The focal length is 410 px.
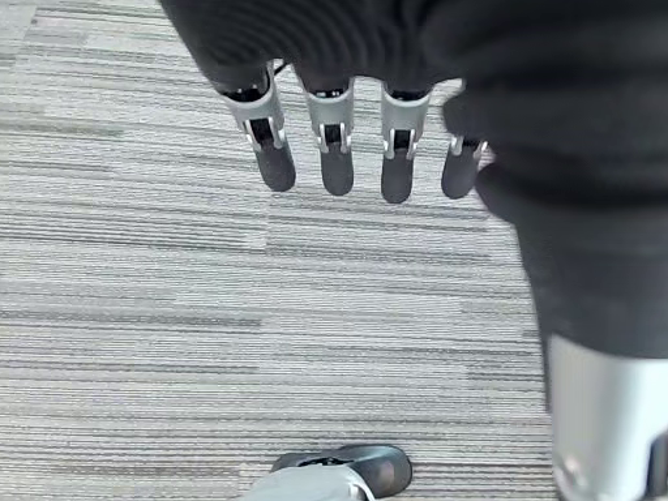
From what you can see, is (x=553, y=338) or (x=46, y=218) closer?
(x=553, y=338)

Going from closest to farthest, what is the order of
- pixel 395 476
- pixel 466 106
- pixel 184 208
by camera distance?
pixel 466 106 < pixel 395 476 < pixel 184 208

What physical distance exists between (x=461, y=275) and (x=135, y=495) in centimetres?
50.5

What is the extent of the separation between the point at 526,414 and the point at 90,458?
0.55 meters

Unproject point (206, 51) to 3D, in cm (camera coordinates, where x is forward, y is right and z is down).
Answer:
(9.5, -2.8, -4.3)

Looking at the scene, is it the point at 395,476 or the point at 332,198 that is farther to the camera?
the point at 332,198

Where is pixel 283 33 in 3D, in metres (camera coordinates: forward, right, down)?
(0.084, -0.010, -0.042)

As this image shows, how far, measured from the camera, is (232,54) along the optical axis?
0.09 meters

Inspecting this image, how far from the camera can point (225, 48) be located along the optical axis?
3.64 inches

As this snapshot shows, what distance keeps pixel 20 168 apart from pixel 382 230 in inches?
20.81

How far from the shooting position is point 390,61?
0.283 ft

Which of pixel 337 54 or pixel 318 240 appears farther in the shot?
pixel 318 240

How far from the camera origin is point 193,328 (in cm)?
54.6

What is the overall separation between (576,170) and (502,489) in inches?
22.23

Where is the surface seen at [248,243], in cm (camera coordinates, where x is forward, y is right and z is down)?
(59.4, -12.3, -0.9)

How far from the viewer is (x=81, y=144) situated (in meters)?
0.64

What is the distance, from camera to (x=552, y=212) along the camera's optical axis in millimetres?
60

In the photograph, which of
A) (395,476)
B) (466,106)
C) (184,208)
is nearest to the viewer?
(466,106)

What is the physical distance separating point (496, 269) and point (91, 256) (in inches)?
22.40

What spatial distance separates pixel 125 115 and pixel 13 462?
49.3cm

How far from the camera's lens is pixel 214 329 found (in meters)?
0.55

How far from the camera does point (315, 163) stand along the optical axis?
2.127ft

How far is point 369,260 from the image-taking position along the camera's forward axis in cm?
59.4
